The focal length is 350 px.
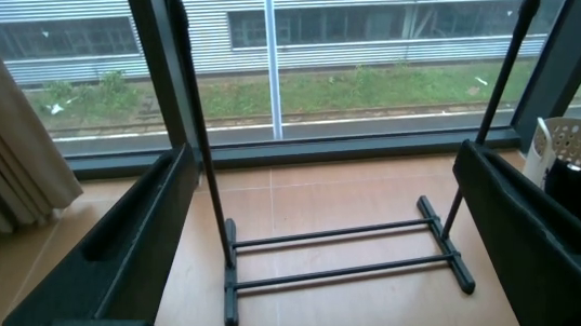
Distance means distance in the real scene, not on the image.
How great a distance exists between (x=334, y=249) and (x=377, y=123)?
525 millimetres

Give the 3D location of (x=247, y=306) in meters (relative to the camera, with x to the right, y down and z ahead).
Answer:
(-0.077, 0.258, 0.634)

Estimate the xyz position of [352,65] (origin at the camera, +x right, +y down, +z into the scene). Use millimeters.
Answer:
(187, -294, 1063)

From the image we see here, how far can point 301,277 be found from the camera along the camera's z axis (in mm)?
660

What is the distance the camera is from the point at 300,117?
107.6 centimetres

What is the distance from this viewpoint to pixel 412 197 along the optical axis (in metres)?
0.844

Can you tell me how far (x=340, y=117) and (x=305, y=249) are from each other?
1.657 feet

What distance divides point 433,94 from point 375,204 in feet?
1.499

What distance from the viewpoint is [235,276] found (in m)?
0.680

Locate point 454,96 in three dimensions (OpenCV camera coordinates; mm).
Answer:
(498, -201, 1053)

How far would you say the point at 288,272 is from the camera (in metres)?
0.684

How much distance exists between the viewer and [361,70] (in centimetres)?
106.7

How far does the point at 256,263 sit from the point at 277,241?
0.063 metres

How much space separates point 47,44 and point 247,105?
55.2 centimetres

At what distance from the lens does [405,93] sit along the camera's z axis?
1062mm

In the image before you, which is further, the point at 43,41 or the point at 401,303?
the point at 43,41

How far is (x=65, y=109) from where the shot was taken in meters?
1.036

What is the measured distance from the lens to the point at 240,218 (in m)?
0.810

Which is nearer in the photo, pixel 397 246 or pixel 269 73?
pixel 397 246

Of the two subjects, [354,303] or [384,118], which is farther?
[384,118]

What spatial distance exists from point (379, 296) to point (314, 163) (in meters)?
0.412
